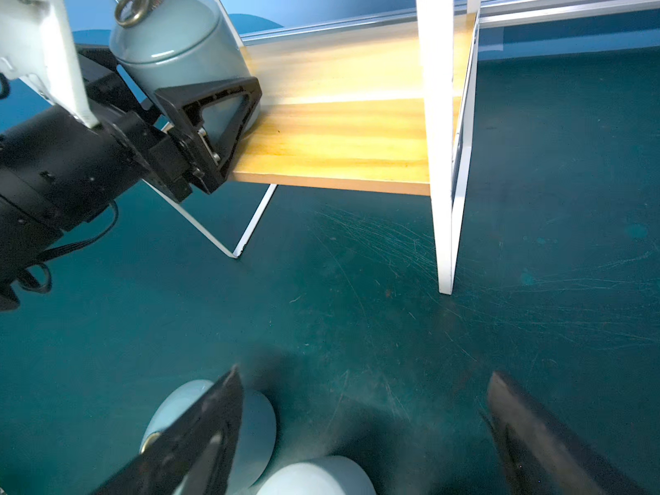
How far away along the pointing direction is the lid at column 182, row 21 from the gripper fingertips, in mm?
about 162 mm
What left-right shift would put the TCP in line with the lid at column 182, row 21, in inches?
4.8 in to the left
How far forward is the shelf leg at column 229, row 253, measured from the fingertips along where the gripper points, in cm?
about 27.8 cm
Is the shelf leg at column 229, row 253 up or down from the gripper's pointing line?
down
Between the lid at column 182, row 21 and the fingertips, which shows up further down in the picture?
the fingertips
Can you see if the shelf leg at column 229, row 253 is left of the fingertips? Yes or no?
yes
